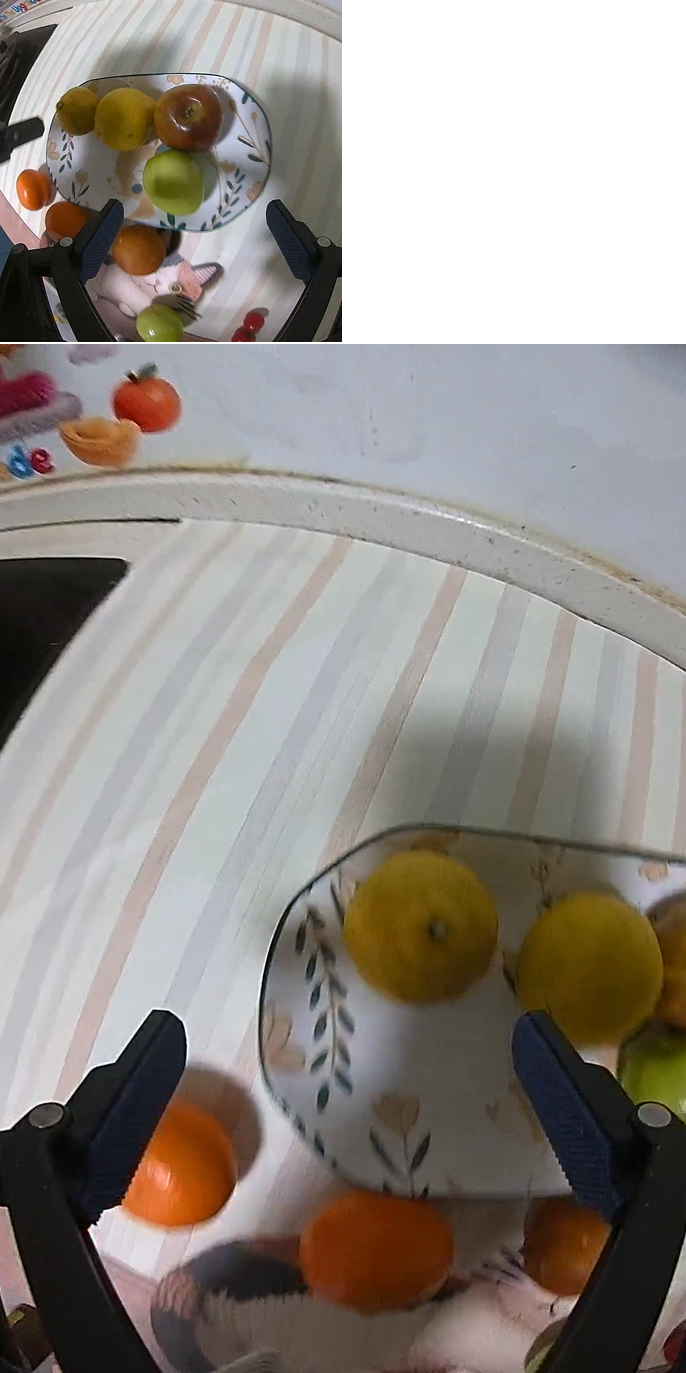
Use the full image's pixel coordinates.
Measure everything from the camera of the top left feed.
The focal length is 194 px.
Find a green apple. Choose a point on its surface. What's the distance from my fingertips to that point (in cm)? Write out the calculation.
Where the fingertips would meet: at (195, 202), depth ≈ 12.9 cm
Green apple: at (174, 183), depth ≈ 15.2 cm
Ahead = object depth − fingertip depth = 15.2 − 12.9 = 2.3 cm
Right of the fingertips ≈ -1.7 cm
Down from the fingertips ≈ -0.9 cm
Total distance = √(ahead² + right² + down²) = √(2.3² + (-1.7)² + (-0.9)²) = 3.0 cm
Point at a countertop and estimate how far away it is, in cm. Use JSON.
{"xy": [336, 124], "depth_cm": 19.2}
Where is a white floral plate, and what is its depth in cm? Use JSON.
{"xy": [245, 136], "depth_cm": 19.2}
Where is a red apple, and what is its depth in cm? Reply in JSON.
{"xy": [188, 117], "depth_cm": 15.3}
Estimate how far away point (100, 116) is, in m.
0.161
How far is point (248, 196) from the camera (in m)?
0.171
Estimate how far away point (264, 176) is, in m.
0.169
